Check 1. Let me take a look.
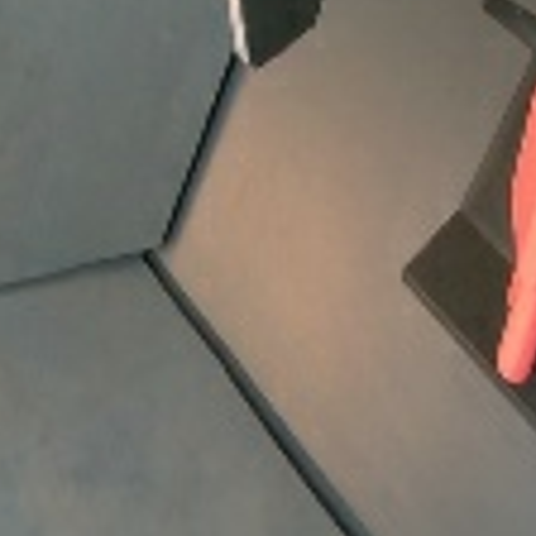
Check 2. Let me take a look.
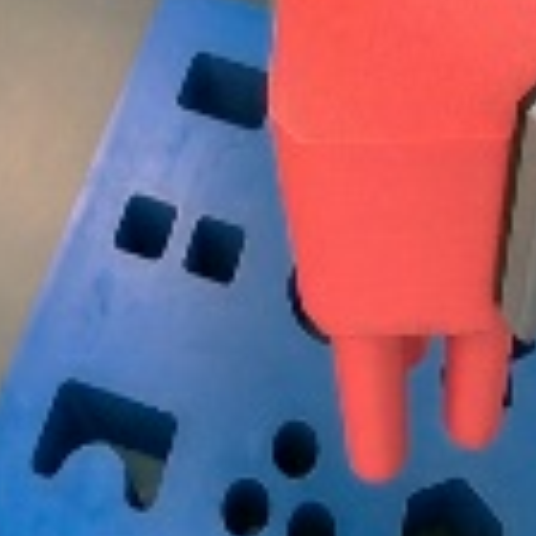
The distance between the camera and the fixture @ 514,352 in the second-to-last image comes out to 29.8 cm.
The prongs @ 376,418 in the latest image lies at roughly 17.1 cm from the camera.
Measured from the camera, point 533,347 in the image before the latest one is 29.4 cm away.
